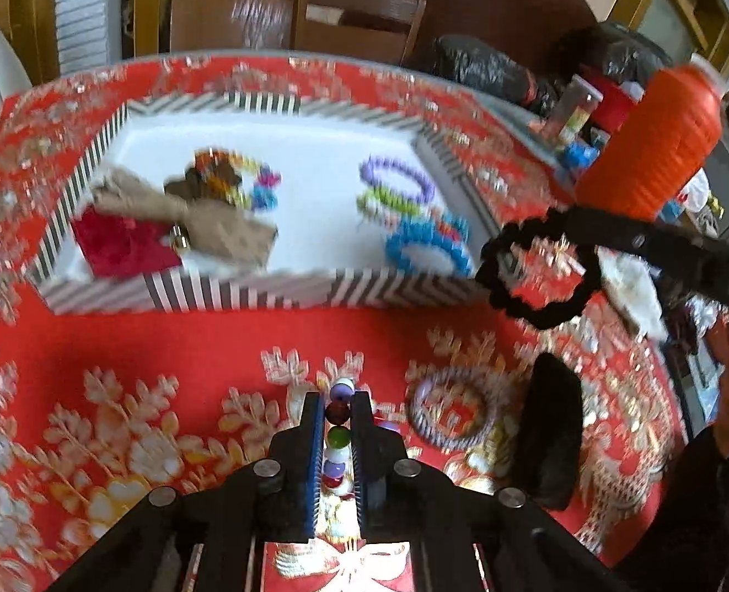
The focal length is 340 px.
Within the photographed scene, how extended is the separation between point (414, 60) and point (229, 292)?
0.999 m

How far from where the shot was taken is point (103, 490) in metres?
0.110

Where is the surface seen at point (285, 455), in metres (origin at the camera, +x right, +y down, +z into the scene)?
(-0.022, 0.045, 0.086)

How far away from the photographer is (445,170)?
32.3 cm

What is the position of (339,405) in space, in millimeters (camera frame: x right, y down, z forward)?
(-9, 41, 123)

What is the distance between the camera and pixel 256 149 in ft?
0.929

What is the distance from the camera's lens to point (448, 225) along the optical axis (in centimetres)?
28.6

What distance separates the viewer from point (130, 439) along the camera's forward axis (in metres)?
0.131

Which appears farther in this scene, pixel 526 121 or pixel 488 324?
pixel 526 121

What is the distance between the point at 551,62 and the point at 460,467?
154.0 cm

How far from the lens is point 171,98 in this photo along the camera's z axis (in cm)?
25.1

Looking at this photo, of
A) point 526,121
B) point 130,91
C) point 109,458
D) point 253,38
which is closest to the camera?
point 109,458

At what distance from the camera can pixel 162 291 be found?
0.158 m

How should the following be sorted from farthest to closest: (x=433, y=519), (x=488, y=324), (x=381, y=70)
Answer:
(x=381, y=70), (x=488, y=324), (x=433, y=519)

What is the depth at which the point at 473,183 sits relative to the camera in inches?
11.32

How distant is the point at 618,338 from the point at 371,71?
56.1 centimetres

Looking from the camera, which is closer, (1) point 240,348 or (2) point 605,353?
(1) point 240,348

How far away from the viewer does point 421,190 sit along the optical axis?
31.6cm

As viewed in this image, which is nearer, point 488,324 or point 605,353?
point 488,324

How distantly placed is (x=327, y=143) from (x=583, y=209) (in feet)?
0.845

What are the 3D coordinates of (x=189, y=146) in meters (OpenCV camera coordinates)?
(-0.159, -0.142, 0.263)

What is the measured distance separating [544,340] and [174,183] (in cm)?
30.9

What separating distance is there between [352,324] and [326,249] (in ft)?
0.198
